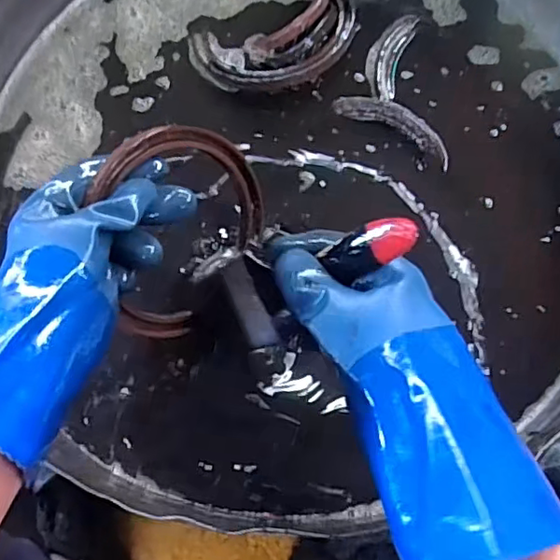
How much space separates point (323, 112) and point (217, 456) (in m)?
0.306

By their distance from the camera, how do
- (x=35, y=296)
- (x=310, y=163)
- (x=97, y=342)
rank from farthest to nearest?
1. (x=310, y=163)
2. (x=97, y=342)
3. (x=35, y=296)

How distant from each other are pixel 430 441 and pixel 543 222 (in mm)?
292

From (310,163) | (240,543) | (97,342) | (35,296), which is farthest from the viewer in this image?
(240,543)

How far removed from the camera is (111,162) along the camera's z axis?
378 millimetres

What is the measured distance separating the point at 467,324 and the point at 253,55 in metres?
0.303

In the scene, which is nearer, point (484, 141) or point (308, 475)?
point (308, 475)

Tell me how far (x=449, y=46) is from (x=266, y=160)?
0.204m

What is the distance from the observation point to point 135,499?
1.421 ft

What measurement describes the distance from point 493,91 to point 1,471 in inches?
18.97

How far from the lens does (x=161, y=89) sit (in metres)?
0.524

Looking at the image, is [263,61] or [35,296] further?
[263,61]

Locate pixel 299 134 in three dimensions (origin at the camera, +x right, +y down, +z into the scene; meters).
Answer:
(0.017, -0.128, 0.518)

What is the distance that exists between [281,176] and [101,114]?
0.170 meters

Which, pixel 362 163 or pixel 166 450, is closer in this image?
pixel 166 450

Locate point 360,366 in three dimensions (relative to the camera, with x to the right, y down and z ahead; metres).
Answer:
(0.043, 0.046, 0.314)

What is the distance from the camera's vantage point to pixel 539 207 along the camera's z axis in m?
0.496

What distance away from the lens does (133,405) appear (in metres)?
0.455

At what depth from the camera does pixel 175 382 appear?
1.505ft

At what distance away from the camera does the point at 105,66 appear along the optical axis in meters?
0.530

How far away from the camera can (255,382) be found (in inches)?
18.34

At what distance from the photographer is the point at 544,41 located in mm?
530

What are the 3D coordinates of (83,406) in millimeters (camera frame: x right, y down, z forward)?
(-150, 96, 453)
